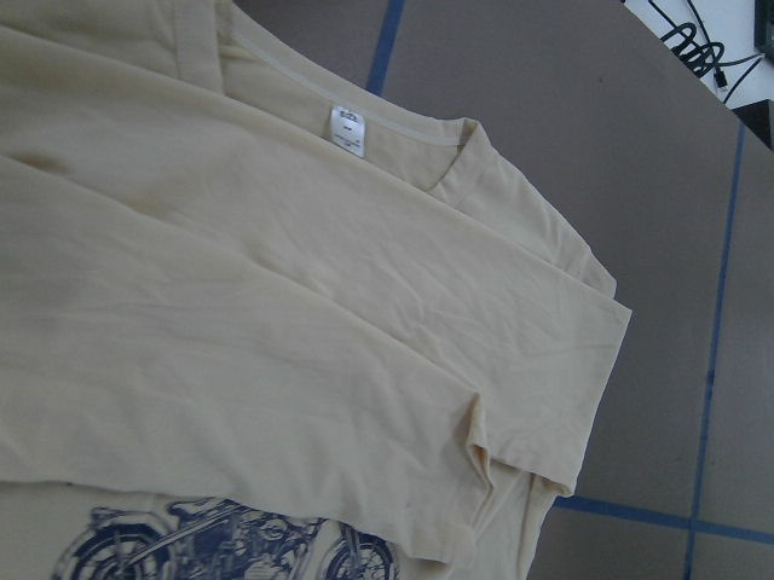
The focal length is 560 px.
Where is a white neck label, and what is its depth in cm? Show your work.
Position in the image: (347, 126)
Edge pixels: (348, 110), (348, 150)
Size in pixels = 150 − 110 = 40 px
Physical size ≈ 2.2 cm
Depth = focal length × physical size / size in pixels = 560 × 2.2 / 40 = 30.8 cm
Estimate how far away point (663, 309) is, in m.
0.477
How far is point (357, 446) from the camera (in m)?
0.306
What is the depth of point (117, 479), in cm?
23.9
